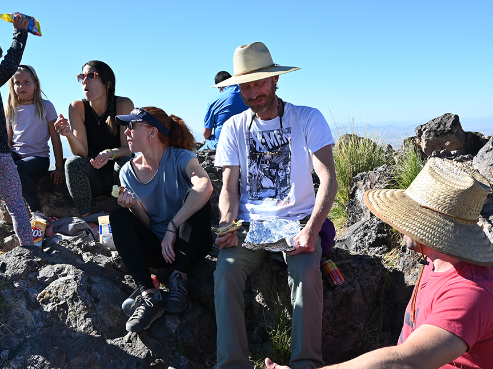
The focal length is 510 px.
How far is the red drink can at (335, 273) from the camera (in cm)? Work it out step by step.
Edge pixels: (324, 260), (340, 285)
True span ≈ 21.6 cm
Span in pixels = √((340 − 324)² + (285 − 260)²) = 30 px
Distance from the camera = focal length × true span / span in pixels = 510 × 21.6 / 30 = 367.2 cm
